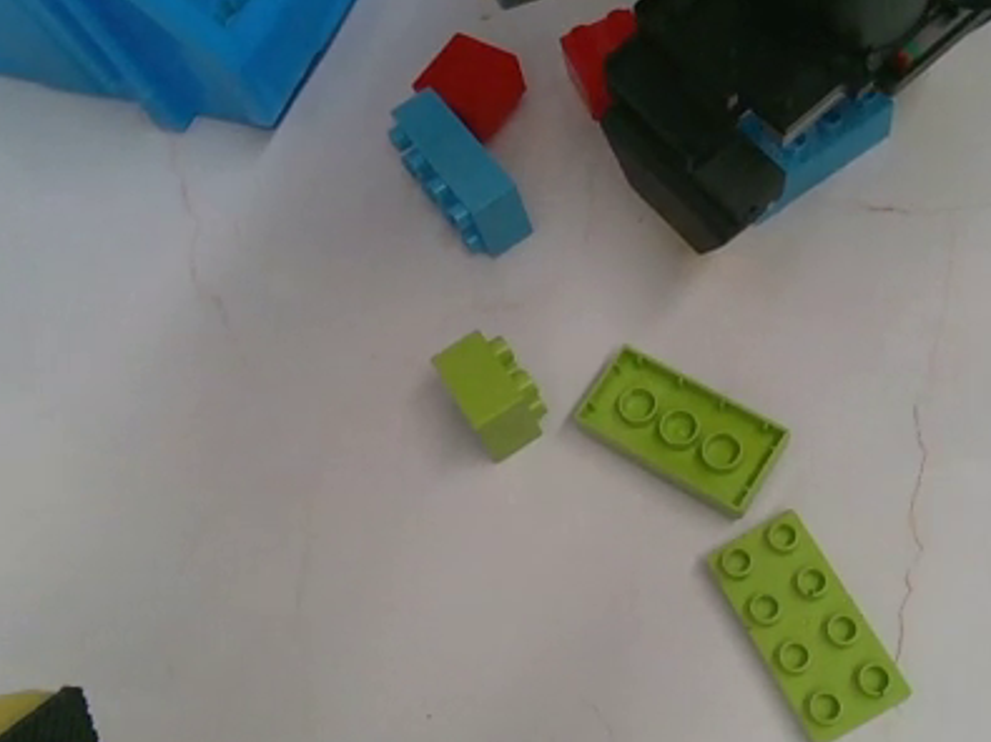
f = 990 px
Turn the image a quarter turn counterclockwise. Which of the red lego at (480,83) or the lime green lego at (831,668) would then be further right?
(1) the red lego
(2) the lime green lego
2
Trimming the picture from its left side, which would disappear sooner: the lime green lego at (831,668) or the light blue lego at (470,186)?
(1) the light blue lego
(2) the lime green lego
1
If the image were spun half a turn in its own plane, would the lime green lego at (831,668) lie to the left or right of the red lego at (480,83)?
(1) left
(2) right
1
